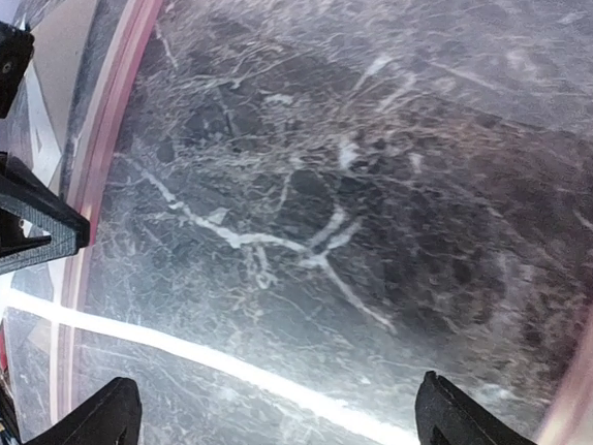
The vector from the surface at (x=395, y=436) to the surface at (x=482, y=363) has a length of 2.0 inches.
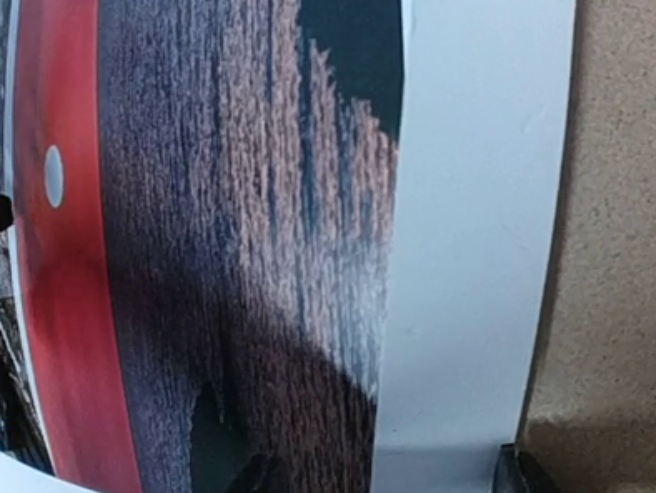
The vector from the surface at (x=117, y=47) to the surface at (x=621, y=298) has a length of 6.8 inches.
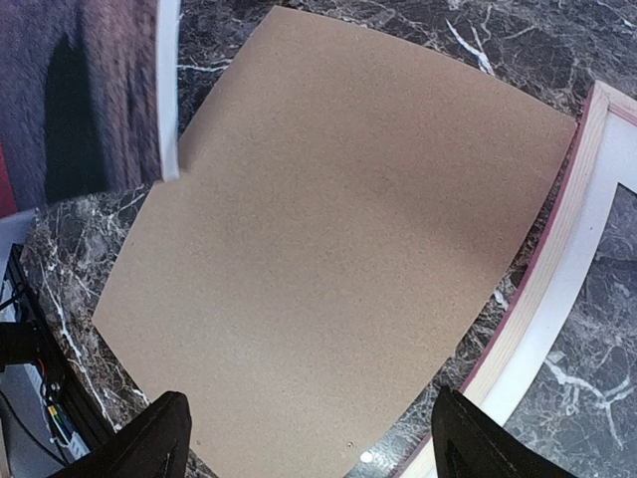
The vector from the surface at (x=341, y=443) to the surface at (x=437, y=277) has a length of 5.4 inches.
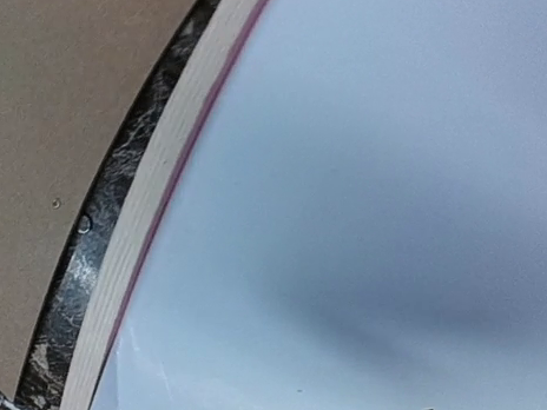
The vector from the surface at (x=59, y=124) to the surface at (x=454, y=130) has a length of 6.8 inches.
